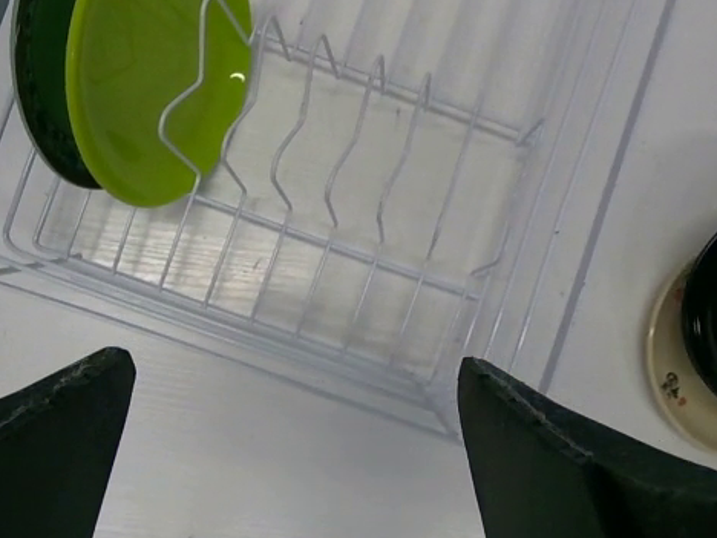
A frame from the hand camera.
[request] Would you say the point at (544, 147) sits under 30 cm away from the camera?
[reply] nope
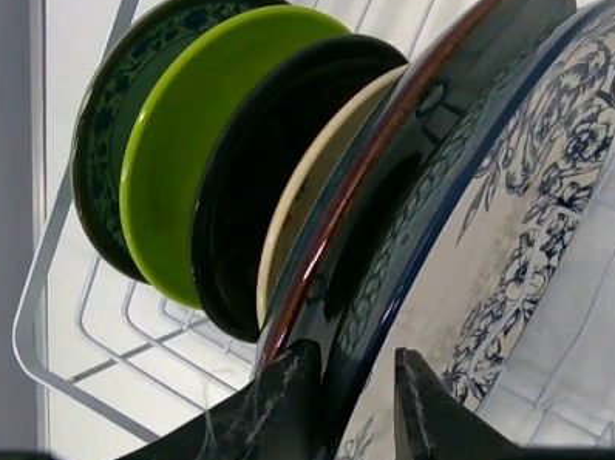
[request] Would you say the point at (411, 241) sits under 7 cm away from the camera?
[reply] nope
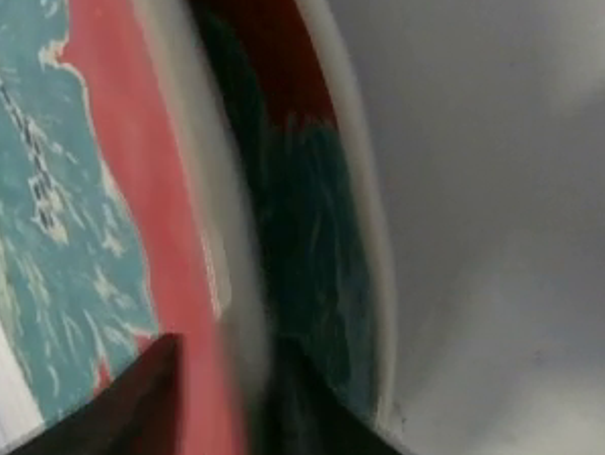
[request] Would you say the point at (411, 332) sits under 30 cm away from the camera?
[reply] yep
